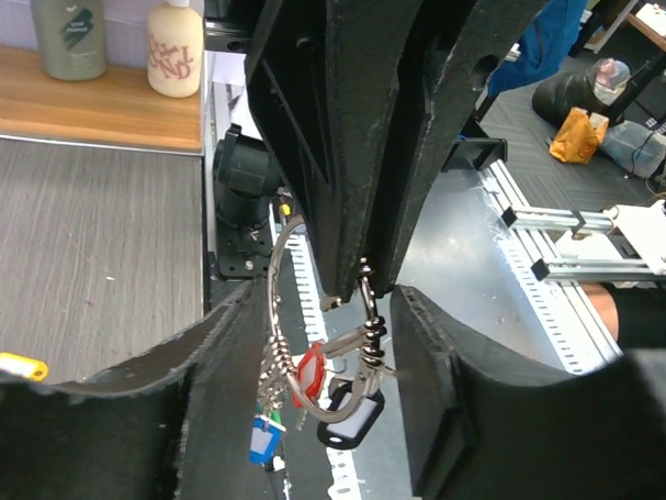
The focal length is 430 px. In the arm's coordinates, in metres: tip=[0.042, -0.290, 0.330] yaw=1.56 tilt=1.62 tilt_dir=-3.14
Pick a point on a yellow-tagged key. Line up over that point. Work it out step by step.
Yellow-tagged key: pixel (11, 359)
Where the gripper would land: (330, 291)
Error right in the picture ≈ -0.209 m
Error up in the picture ≈ 0.091 m (measured in the arm's xy plane; from this camera angle, the point appears below the landing spot)
Picture right, in the arm's axes = (cos(yaw), sin(yaw)) = (cos(1.56), sin(1.56)) = (0.011, 1.000)
Picture up, in the arm's axes = (-sin(yaw), cos(yaw)) = (-1.000, 0.011)
Move = error right × picture right + error up × picture up = -0.209 × (0.011, 1.000) + 0.091 × (-1.000, 0.011) = (-0.093, -0.208) m
Goal = tip + move = (0.042, -0.290) + (-0.093, -0.208) = (-0.051, -0.498) m
Distance to move = √((-0.093)² + (-0.208)²) = 0.228 m
Lined up before moving (within 0.02 m)? 0.228 ≥ 0.02, so no
